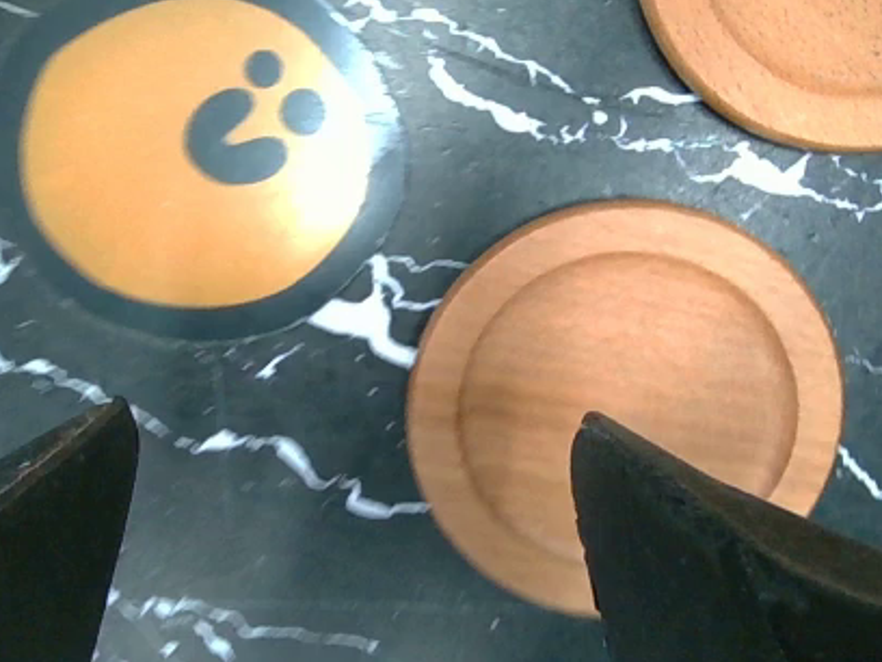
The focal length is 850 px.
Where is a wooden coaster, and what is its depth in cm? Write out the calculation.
Location: (649, 316)
Edge pixels: (420, 486), (810, 300)
Size in pixels = √((810 - 420)² + (486 - 300)²) = 432 px
True size ≈ 8.8 cm
Distance from the camera = focal length · true size / size in pixels = 850 · 8.8 / 432 = 17.3 cm
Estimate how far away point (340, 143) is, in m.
0.178
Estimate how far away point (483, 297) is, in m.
0.174
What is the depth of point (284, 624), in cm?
19.8
